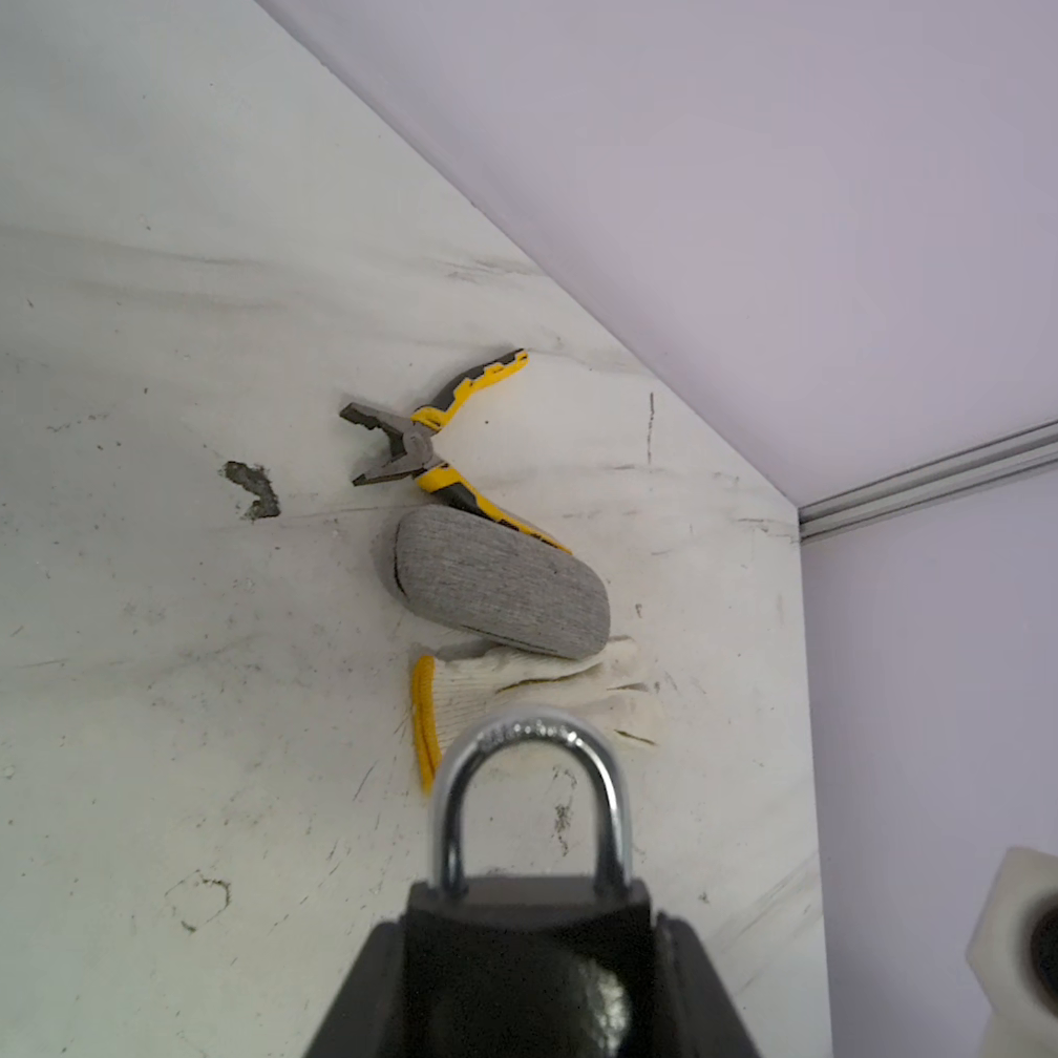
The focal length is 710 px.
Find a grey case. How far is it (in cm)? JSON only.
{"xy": [486, 580], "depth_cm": 38.4}
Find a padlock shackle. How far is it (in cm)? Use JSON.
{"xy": [612, 860], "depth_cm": 10.0}
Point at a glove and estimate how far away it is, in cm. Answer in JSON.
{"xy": [598, 685], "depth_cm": 46.6}
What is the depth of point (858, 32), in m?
0.417
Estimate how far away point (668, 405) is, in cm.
64.8
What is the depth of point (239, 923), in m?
0.290
